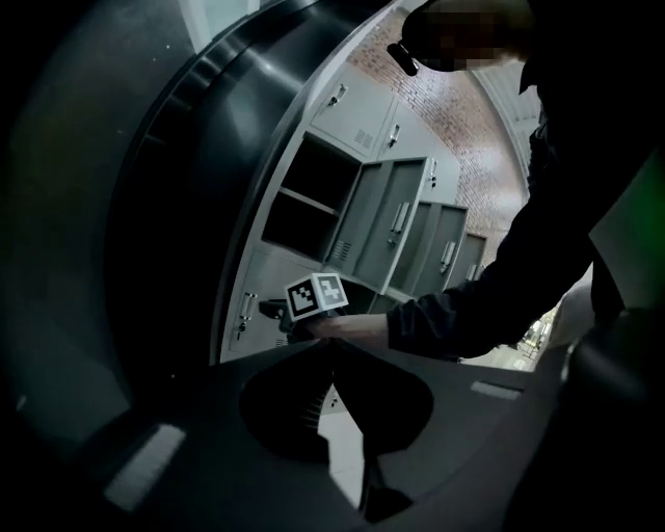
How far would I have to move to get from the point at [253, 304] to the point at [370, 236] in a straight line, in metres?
Approximately 0.464 m
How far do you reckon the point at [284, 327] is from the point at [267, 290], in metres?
Approximately 0.298 m
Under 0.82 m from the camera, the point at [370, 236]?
Yes
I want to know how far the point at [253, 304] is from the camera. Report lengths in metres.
Approximately 0.519 m
